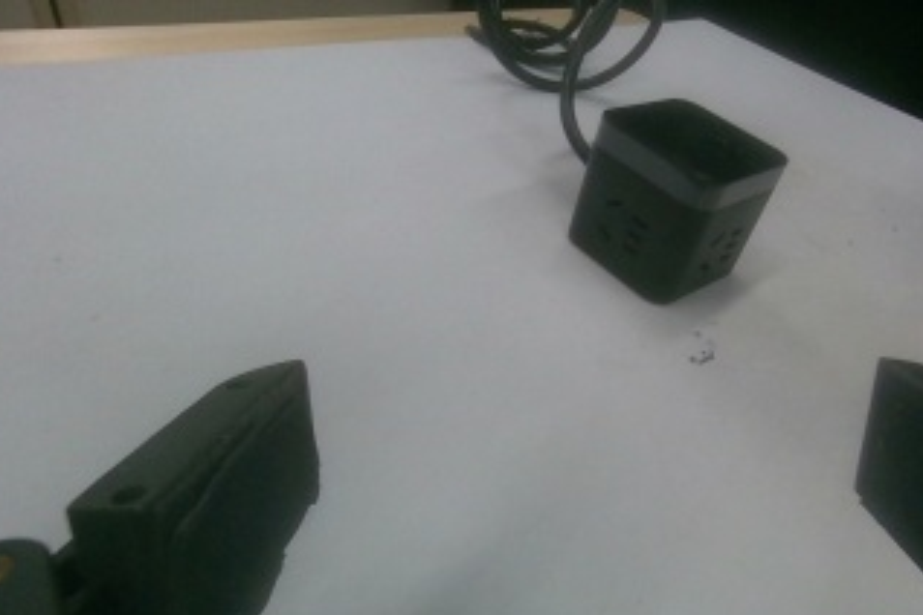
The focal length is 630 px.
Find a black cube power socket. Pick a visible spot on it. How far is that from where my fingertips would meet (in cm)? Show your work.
Where the fingertips would meet: pixel (579, 390), depth ~ 11.4 cm
Black cube power socket: pixel (680, 175), depth ~ 22.1 cm
Forward = object depth - fingertip depth = 22.1 - 11.4 = 10.7 cm
Right of the fingertips ~ 4.5 cm
Down from the fingertips ~ -6.8 cm
Distance = sqrt(forward**2 + right**2 + down**2) = sqrt(10.7**2 + 4.5**2 + (-6.8)**2) = 13.5 cm
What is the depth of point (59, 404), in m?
0.166
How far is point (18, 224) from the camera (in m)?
0.211
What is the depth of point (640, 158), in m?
0.232
